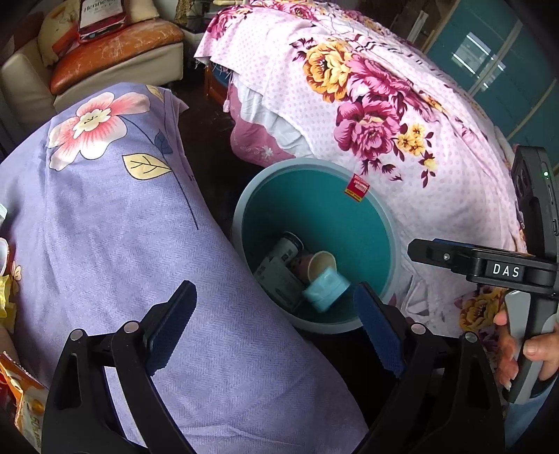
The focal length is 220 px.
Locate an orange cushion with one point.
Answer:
(115, 52)

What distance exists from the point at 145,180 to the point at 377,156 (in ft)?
1.05

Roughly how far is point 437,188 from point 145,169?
375 mm

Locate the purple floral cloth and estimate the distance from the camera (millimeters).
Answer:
[122, 227], 147 millimeters

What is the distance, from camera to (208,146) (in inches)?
33.90

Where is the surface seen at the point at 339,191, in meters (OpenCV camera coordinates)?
(0.108, -0.058, 0.335)

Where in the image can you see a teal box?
(327,288)

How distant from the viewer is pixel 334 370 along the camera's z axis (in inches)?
7.03

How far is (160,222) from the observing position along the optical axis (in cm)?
15.7

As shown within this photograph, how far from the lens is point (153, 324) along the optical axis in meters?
0.07

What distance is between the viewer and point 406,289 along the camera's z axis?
0.38 m

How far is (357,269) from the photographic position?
355 millimetres

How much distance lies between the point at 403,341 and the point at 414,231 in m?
0.32

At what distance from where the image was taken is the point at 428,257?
0.14 m

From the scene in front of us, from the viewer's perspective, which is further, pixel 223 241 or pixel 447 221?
pixel 447 221

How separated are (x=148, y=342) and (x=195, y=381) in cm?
8.7

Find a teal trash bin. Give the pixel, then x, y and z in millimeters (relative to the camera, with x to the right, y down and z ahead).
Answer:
(314,164), at (60, -91, 298)

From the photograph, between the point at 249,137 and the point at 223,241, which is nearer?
the point at 223,241

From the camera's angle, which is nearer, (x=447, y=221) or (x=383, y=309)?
(x=383, y=309)

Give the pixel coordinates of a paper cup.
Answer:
[321,264]

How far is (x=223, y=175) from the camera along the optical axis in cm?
82.0

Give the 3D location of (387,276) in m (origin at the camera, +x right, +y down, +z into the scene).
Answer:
(0.159, 0.068, 0.263)

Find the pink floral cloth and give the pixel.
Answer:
(402, 105)
